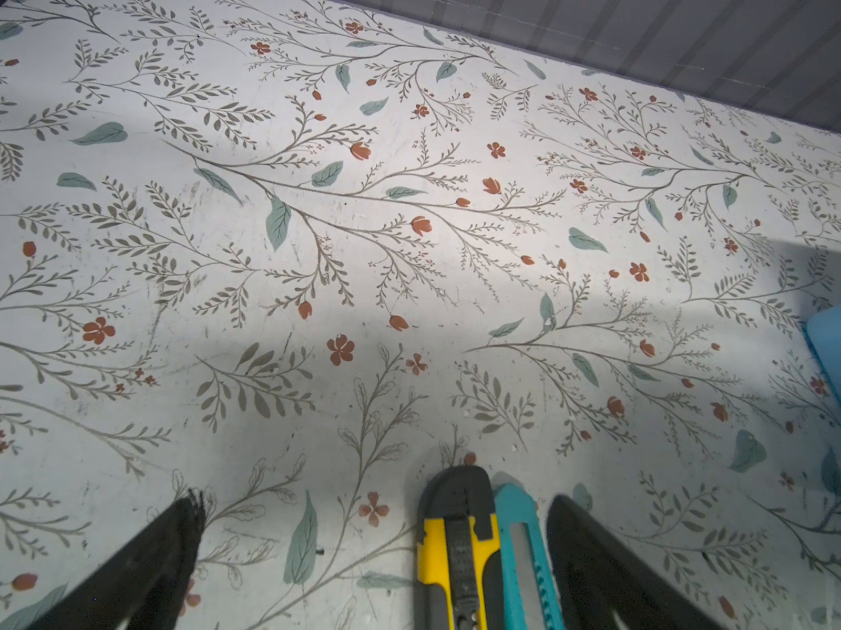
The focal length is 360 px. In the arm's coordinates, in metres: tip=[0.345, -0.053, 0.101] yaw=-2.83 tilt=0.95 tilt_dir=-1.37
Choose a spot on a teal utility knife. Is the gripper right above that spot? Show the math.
Teal utility knife: at (515, 504)
Spot straight below the gripper: (340, 516)
Error right in the image ≈ 0.089 m
Error up in the image ≈ 0.005 m
Image right, in the arm's axes = (cos(yaw), sin(yaw)) = (cos(-2.83), sin(-2.83)) = (-0.952, -0.307)
Image up, in the arm's axes = (-sin(yaw), cos(yaw)) = (0.307, -0.952)
Move = error right * image right + error up * image up = 0.089 * (-0.952, -0.307) + 0.005 * (0.307, -0.952) = (-0.083, -0.032) m
Goal = tip + move = (0.345, -0.053) + (-0.083, -0.032) = (0.262, -0.085) m
Length of the move = sqrt((-0.083)^2 + (-0.032)^2) = 0.089 m
Lined up (within 0.02 m)? 0.089 >= 0.02, so no
